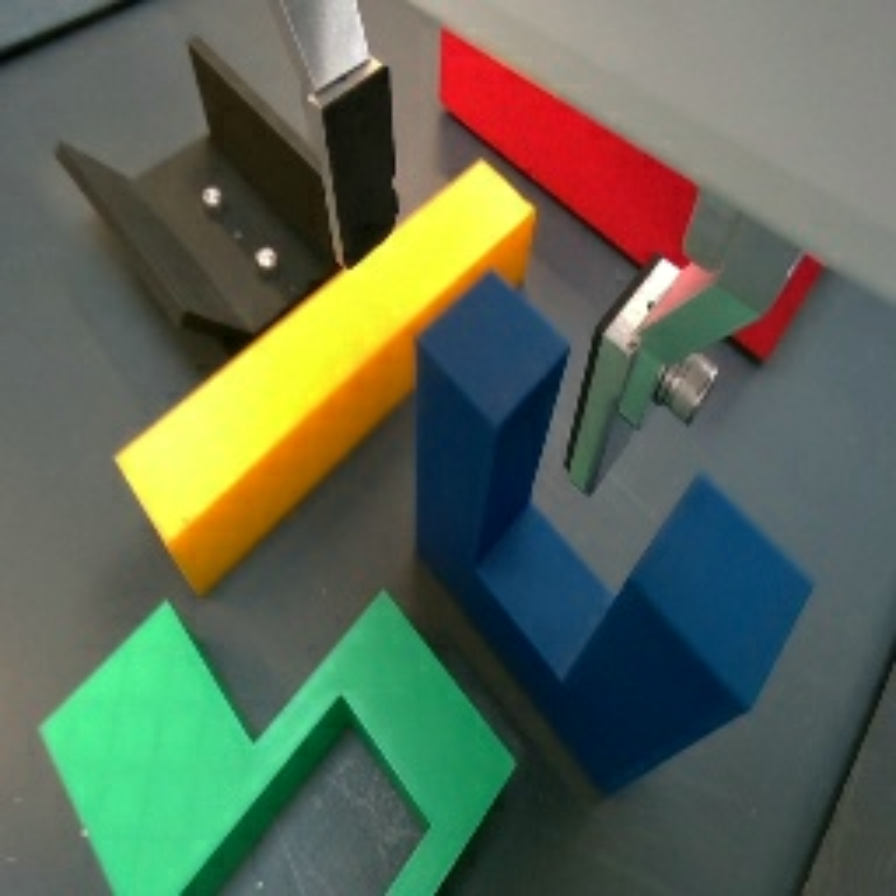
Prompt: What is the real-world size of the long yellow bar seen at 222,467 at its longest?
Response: 7.6 in

